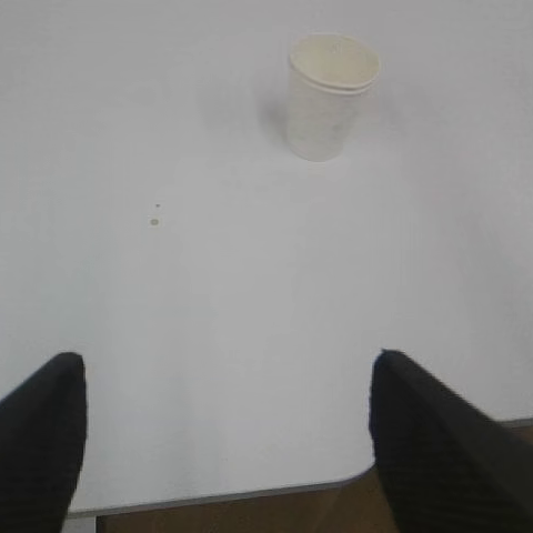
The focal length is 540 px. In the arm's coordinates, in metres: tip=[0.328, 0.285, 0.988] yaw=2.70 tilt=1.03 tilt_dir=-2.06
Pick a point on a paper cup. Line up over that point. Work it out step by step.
Paper cup: at (330, 94)
Spot straight below the gripper: below the image
Gap right in the image ≈ 0.095 m
Gap up in the image ≈ 0.311 m
Image right, in the arm's axes = (cos(yaw), sin(yaw)) = (cos(2.70), sin(2.70)) = (-0.904, 0.427)
Image up, in the arm's axes = (-sin(yaw), cos(yaw)) = (-0.427, -0.904)
Move = gap right * image right + gap up * image up = 0.095 * (-0.904, 0.427) + 0.311 * (-0.427, -0.904) = (-0.219, -0.241) m
New position = tip + move = (0.328, 0.285) + (-0.219, -0.241) = (0.109, 0.044) m
Distance to move = sqrt((-0.219)^2 + (-0.241)^2) = 0.326 m
Lined up already (within 0.02 m)? 0.326 >= 0.02, so no
